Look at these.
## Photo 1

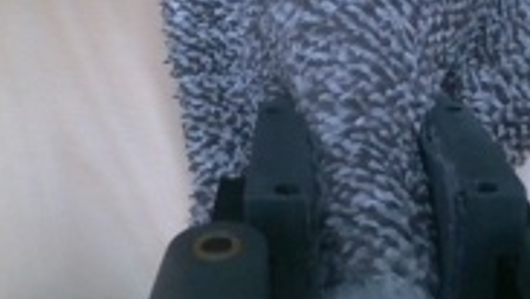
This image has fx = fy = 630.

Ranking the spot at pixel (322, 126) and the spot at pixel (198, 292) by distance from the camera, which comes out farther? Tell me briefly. The spot at pixel (322, 126) lies farther out.
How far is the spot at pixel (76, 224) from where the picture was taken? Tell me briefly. About 16.0 cm from the camera.
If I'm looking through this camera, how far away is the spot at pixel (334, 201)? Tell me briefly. Its depth is about 9.1 cm.
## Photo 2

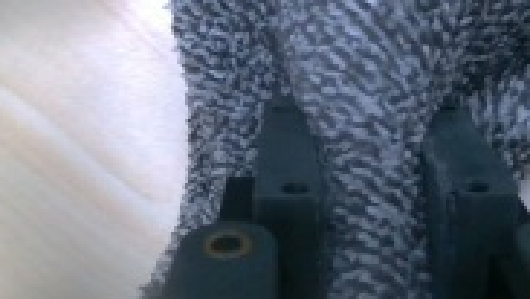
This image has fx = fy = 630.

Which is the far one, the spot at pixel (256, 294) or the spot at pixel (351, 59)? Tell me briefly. That would be the spot at pixel (351, 59).
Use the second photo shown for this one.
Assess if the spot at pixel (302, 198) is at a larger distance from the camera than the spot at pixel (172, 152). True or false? false
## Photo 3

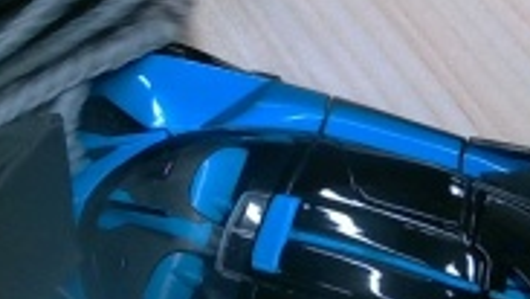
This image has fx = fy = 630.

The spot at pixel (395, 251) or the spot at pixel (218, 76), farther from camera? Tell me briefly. The spot at pixel (218, 76) lies farther out.
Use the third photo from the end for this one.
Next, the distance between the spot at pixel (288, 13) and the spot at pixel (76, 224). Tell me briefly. Roughly 8.3 cm in a straight line.
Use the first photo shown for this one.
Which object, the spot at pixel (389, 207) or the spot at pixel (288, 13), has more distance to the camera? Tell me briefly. The more distant is the spot at pixel (288, 13).
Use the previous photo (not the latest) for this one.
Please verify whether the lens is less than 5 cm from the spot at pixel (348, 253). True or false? false
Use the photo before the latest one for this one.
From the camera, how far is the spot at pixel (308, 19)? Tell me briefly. 8.8 cm, roughly.
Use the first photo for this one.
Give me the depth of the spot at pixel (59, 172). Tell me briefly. Its depth is about 16.6 cm.
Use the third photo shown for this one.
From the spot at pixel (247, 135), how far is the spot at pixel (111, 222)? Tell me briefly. It's about 2.5 cm.
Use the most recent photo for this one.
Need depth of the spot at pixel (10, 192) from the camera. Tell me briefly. Approximately 7.2 cm.
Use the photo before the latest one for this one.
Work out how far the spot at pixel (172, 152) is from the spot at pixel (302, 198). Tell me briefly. Around 7.2 cm.
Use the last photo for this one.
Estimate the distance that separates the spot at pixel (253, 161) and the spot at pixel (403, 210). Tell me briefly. It's about 2.5 cm.
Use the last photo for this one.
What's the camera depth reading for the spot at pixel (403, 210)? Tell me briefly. Roughly 8.9 cm.
